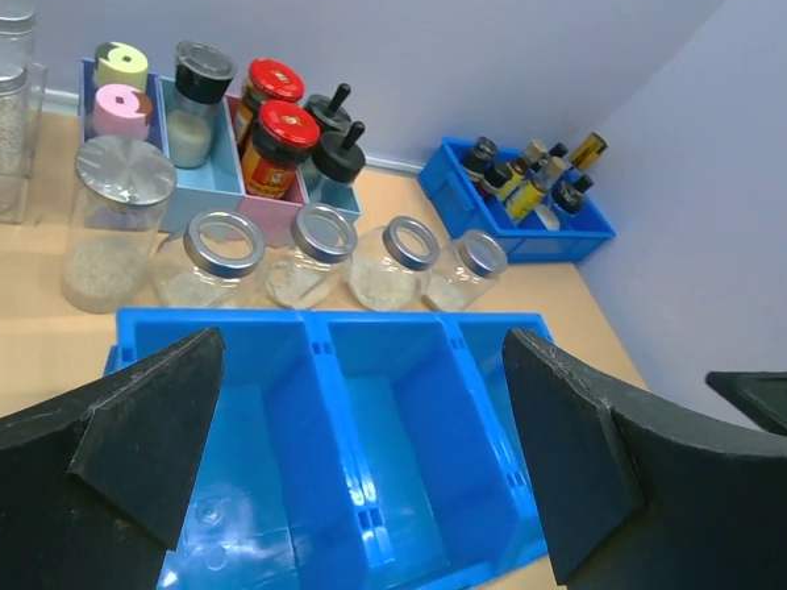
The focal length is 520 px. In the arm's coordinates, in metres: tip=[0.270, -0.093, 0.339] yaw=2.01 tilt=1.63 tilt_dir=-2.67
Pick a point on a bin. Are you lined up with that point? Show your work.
Bin: at (315, 320)
Spot straight below the gripper: (147, 583)
Gap right in the image: about 0.062 m
Gap up in the image: about 0.180 m
Image right, in the arm's axes = (cos(yaw), sin(yaw)) = (cos(2.01), sin(2.01)) = (-0.425, 0.905)
Image up, in the arm's axes = (-sin(yaw), cos(yaw)) = (-0.905, -0.425)
Move = gap right * image right + gap up * image up = 0.062 * (-0.425, 0.905) + 0.180 * (-0.905, -0.425) = (-0.189, -0.020) m
Goal = tip + move = (0.270, -0.093) + (-0.189, -0.020) = (0.081, -0.113) m
Distance to move = sqrt((-0.189)^2 + (-0.020)^2) = 0.190 m
Lined up (within 0.02 m)? 0.190 >= 0.02, so no
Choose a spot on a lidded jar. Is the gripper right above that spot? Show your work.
Lidded jar: at (123, 215)
Spot straight below the gripper: (147, 583)
Gap right in the image: about -0.100 m
Gap up in the image: about 0.196 m
Image right, in the arm's axes = (cos(yaw), sin(yaw)) = (cos(2.01), sin(2.01)) = (-0.425, 0.905)
Image up, in the arm's axes = (-sin(yaw), cos(yaw)) = (-0.905, -0.425)
Move = gap right * image right + gap up * image up = -0.100 * (-0.425, 0.905) + 0.196 * (-0.905, -0.425) = (-0.135, -0.174) m
Goal = tip + move = (0.270, -0.093) + (-0.135, -0.174) = (0.135, -0.267) m
Distance to move = sqrt((-0.135)^2 + (-0.174)^2) = 0.220 m
Lined up (within 0.02 m)? 0.220 >= 0.02, so no
